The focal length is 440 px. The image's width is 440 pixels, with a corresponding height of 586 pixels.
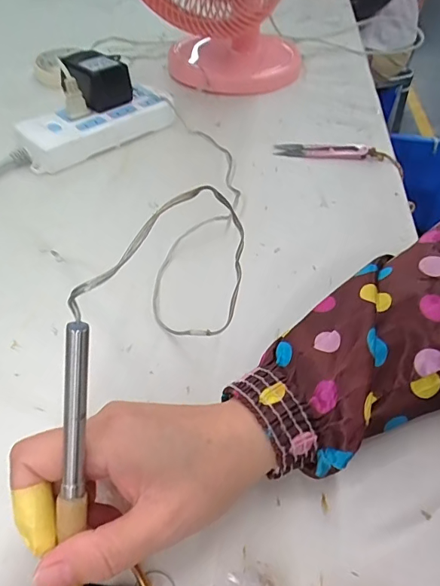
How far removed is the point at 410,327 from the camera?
253 mm

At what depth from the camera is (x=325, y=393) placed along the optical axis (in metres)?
0.227

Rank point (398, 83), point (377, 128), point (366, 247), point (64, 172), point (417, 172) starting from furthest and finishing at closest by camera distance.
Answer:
point (398, 83)
point (417, 172)
point (377, 128)
point (64, 172)
point (366, 247)

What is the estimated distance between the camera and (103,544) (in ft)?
0.577

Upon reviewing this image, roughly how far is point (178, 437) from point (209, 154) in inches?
15.02

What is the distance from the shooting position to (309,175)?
18.43 inches

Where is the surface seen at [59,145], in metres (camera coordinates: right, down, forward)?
(-0.165, -0.152, 0.453)

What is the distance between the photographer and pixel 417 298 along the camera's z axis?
0.257 meters

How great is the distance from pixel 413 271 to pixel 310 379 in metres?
0.103

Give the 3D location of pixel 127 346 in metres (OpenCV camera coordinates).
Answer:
(-0.066, 0.038, 0.316)

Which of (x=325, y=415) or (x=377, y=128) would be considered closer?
(x=325, y=415)

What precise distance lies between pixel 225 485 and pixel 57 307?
20.1cm

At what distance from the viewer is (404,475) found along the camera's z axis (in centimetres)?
25.6

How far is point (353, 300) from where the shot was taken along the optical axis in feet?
0.856

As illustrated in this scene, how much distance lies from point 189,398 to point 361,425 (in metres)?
0.115

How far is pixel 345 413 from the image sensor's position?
0.733 feet

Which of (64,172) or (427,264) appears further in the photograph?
(64,172)

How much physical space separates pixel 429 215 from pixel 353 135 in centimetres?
78.6

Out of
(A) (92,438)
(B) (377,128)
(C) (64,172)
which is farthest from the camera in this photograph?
(B) (377,128)

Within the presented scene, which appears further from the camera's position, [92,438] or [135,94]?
[135,94]

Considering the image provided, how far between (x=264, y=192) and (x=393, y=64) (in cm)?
108.8

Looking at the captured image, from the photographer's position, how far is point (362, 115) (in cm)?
55.7

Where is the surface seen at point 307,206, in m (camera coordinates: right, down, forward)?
(0.087, -0.086, 0.436)
